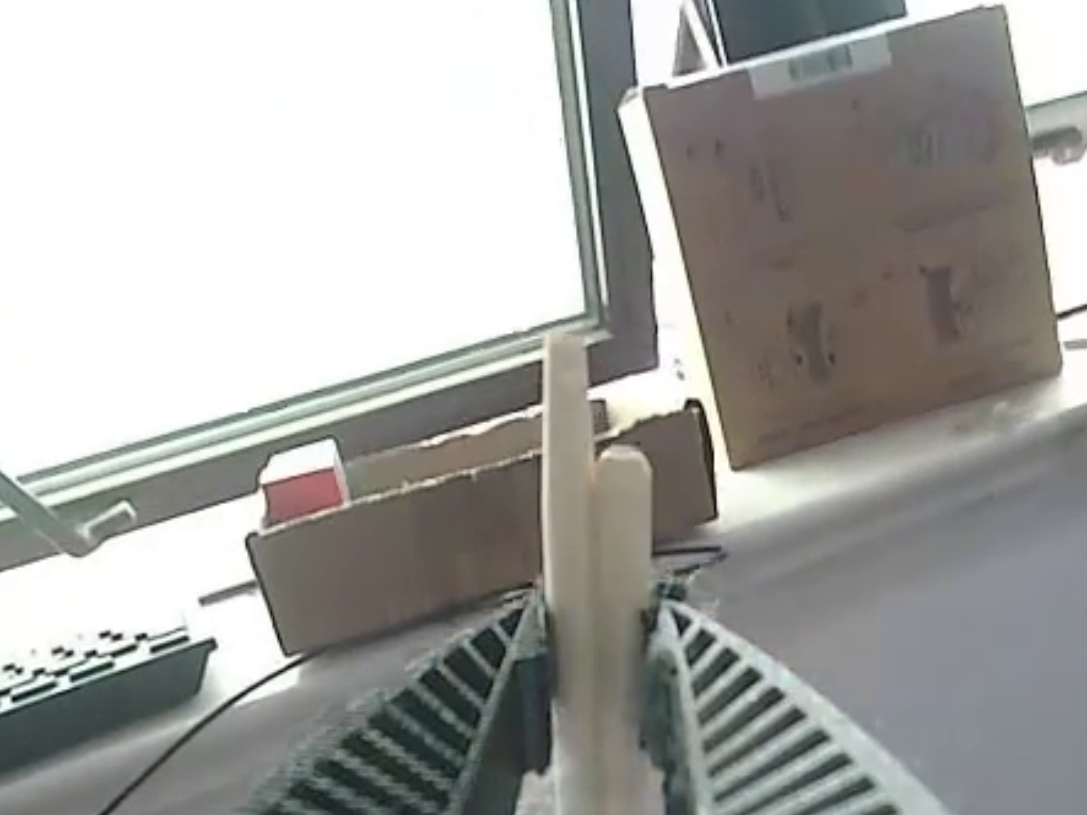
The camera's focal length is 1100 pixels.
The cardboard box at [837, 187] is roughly 18 cm across.
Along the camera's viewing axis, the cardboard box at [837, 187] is 54 cm out.
